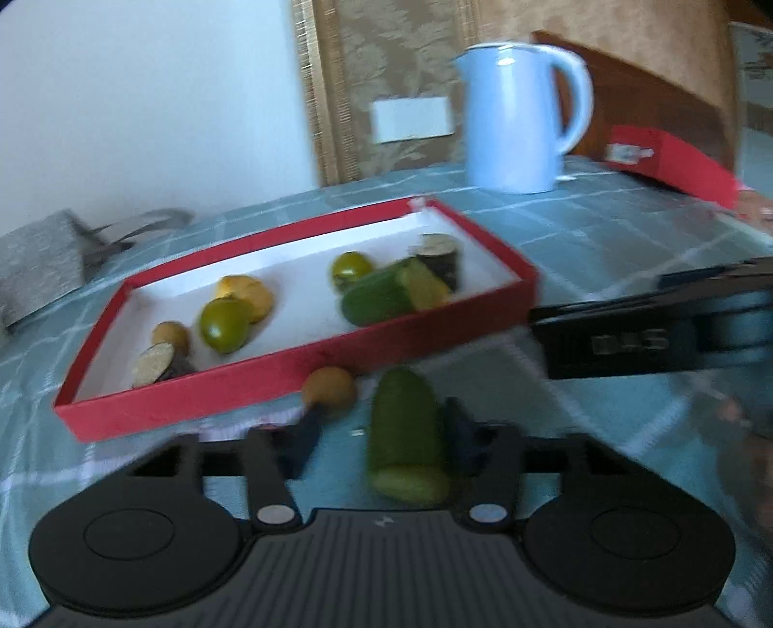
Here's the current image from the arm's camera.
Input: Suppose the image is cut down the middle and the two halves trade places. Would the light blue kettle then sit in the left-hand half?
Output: Yes.
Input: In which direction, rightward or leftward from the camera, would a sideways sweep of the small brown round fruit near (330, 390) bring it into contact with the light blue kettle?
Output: Rightward.
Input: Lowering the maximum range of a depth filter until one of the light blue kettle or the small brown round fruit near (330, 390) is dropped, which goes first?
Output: The light blue kettle.
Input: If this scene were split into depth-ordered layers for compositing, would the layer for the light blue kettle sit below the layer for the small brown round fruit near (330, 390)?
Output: Yes.
